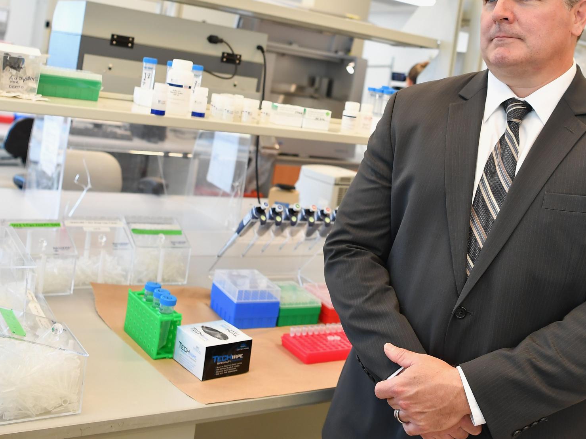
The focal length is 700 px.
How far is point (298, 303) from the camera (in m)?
1.965
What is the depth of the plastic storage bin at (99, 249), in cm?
204.9
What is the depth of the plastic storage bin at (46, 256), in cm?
189.6
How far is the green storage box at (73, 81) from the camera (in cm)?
175.0
